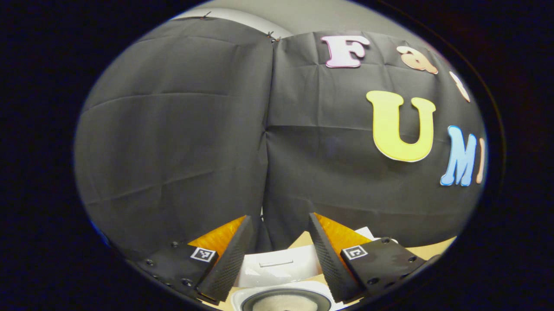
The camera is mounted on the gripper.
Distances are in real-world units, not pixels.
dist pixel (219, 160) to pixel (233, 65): 47.5cm.
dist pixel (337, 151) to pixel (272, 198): 43.8cm.
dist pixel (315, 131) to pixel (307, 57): 43.5cm.
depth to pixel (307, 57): 48.7cm.
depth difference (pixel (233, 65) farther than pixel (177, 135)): 7.3cm.
